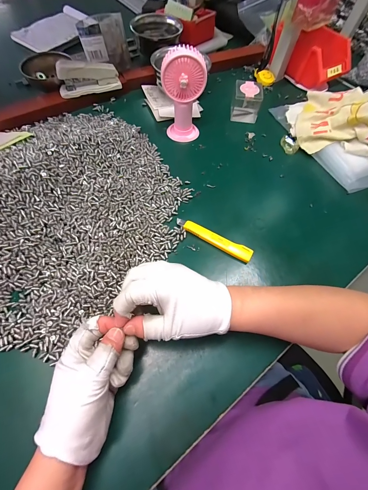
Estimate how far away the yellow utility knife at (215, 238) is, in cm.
35.9
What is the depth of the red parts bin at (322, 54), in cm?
56.8
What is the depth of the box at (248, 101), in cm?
49.9
